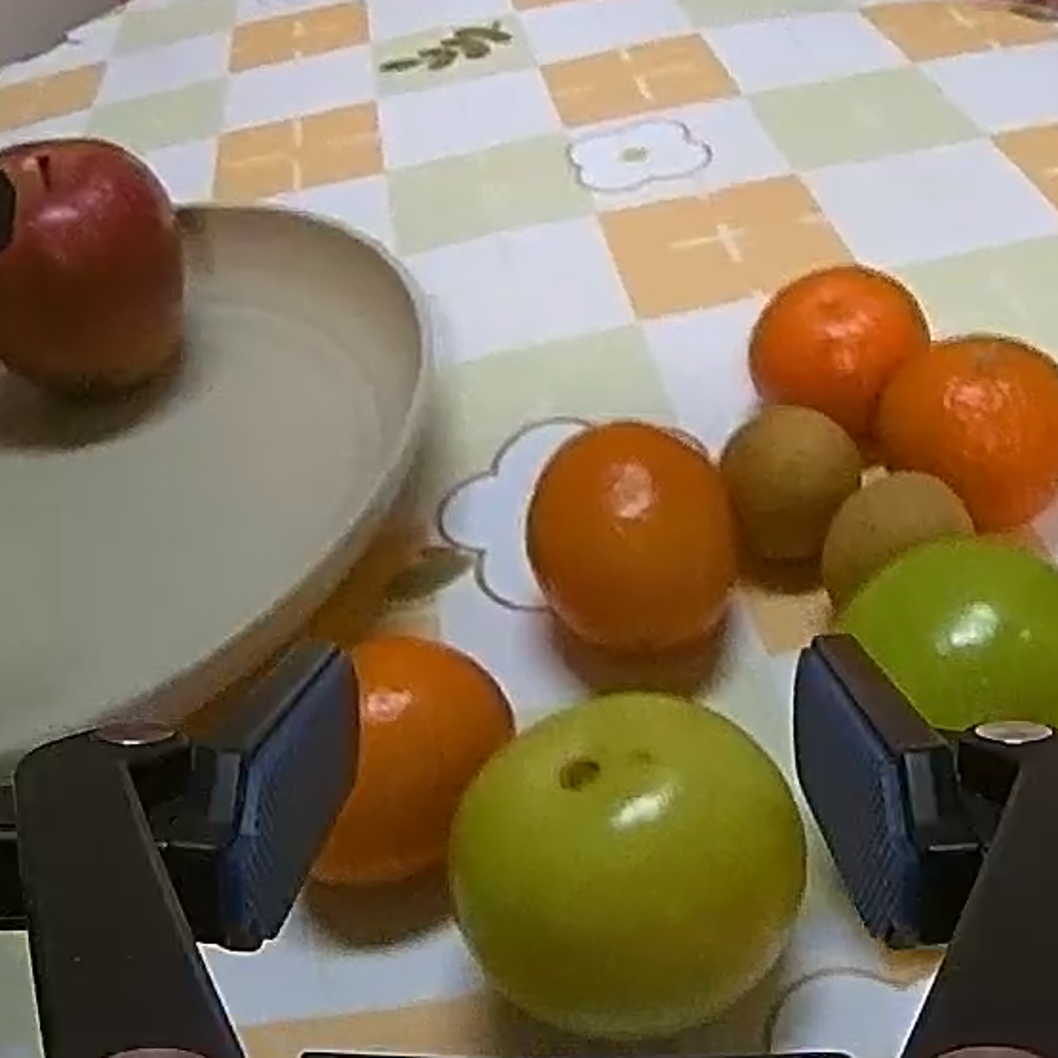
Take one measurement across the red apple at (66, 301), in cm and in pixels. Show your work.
Real span ≈ 6.0 cm
Edge pixels: (34, 383), (127, 152)
Span in pixels = √((127 - 34)² + (383 - 152)²) = 249 px
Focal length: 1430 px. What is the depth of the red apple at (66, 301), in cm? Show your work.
Depth = focal length · real span / span in pixels = 1430 · 6.0 / 249 = 34.5 cm
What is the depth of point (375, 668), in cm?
21.3
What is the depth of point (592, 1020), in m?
0.166
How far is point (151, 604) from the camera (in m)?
0.273
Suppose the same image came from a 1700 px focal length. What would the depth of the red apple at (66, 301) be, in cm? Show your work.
Depth = focal length · real span / span in pixels = 1700 · 6.0 / 249 = 41.0 cm
